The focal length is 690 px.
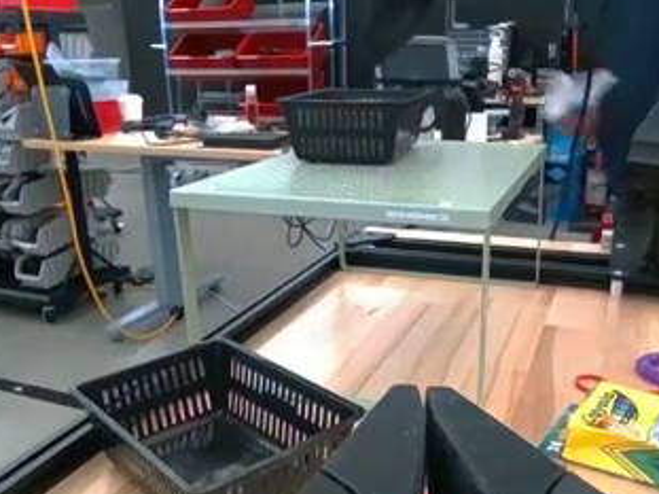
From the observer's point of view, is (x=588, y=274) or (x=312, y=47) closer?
(x=588, y=274)

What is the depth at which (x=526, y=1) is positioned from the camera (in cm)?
380.7

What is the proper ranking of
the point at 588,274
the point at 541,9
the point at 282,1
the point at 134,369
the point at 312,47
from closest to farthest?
1. the point at 134,369
2. the point at 588,274
3. the point at 541,9
4. the point at 312,47
5. the point at 282,1

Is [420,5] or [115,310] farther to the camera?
[115,310]

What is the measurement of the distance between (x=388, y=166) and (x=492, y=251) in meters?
0.250

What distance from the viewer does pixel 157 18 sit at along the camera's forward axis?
5.038 metres

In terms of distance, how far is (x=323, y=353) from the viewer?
1.925 ft

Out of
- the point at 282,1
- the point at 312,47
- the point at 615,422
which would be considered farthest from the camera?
the point at 282,1

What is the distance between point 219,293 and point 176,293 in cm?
17.5

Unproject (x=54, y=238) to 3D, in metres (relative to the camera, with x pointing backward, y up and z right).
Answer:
(-2.816, 0.028, -1.100)

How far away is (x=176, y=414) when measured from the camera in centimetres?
46.7

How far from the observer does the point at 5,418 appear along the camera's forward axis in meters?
2.121

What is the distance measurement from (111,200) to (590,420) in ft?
11.675

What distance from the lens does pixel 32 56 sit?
250.7 centimetres

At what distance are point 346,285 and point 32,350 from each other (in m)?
2.197

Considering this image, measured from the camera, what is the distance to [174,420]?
1.526ft

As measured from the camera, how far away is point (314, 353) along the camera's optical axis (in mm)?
587

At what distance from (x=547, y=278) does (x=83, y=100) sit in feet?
7.000

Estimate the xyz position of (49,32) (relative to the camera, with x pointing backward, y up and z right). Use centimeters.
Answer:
(-264.7, 78.3, -102.7)

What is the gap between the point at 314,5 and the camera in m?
4.622

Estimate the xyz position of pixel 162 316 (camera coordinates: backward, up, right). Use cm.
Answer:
(-285.1, -29.3, -68.5)

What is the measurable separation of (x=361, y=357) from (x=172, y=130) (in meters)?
2.045

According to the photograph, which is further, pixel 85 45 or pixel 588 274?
pixel 85 45
